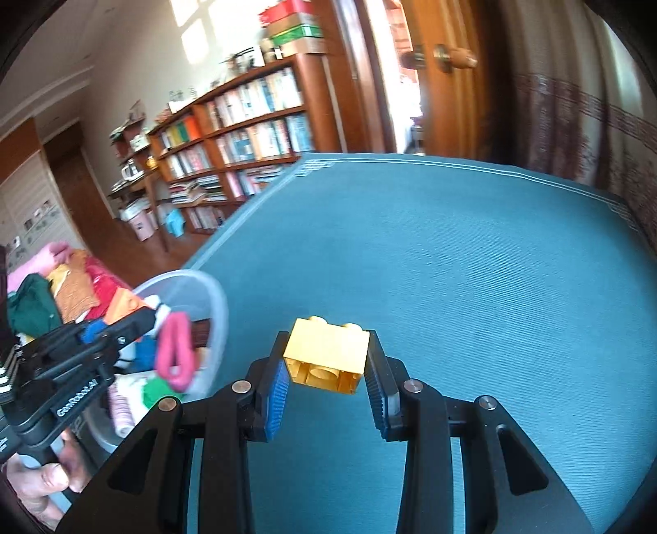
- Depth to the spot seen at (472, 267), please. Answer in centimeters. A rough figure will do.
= 21
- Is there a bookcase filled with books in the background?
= Yes, a bookcase full of books stands against the wall in the background.
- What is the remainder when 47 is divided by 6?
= The remainder is 5, because 6 times 7 is 42 and 47 minus 42 is 5.
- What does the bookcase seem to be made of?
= The bookcase seems to be made of wood.
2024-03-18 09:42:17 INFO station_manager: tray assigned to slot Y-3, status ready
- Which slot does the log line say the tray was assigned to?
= The tray was assigned to slot Y-3.
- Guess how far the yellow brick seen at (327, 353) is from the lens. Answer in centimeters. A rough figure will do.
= 9
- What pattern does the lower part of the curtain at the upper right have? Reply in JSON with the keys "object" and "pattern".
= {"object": "curtain", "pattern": "darker decorative patterned band"}
